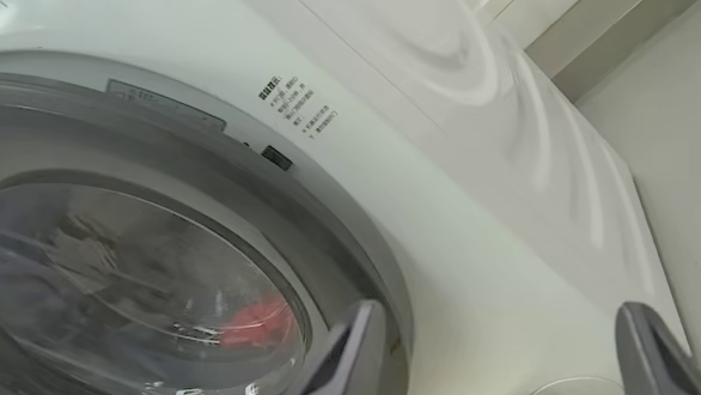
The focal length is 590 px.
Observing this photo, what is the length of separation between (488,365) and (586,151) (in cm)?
35.2

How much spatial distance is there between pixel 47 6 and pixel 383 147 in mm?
218

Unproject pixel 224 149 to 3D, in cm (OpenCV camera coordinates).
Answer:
(-7.6, -2.8, 39.3)

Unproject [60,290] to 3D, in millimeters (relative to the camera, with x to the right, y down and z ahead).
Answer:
(-284, 95, 643)

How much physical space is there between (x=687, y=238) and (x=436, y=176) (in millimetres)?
451

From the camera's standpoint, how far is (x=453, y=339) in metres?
0.523

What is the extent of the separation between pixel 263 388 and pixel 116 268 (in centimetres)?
18.7

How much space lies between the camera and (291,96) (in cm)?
41.8

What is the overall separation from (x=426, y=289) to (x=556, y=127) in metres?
0.332

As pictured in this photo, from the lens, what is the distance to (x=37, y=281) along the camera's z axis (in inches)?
24.60

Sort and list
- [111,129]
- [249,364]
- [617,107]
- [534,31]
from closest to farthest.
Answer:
[111,129]
[249,364]
[617,107]
[534,31]

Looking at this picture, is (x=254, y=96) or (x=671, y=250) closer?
(x=254, y=96)

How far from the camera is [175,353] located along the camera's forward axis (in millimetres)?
707

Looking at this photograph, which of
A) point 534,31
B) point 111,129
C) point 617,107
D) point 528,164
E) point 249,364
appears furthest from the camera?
point 534,31

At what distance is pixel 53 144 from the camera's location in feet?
1.405

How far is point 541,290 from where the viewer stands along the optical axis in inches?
18.56

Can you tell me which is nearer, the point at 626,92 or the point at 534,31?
the point at 626,92

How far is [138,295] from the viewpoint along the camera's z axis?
0.666m

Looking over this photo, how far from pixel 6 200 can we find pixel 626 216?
63.1 centimetres

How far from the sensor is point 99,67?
16.93 inches

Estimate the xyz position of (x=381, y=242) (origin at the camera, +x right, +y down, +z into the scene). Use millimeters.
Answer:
(22, 35, 469)

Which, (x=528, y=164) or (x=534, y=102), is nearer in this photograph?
(x=528, y=164)

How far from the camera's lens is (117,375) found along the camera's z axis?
667 millimetres
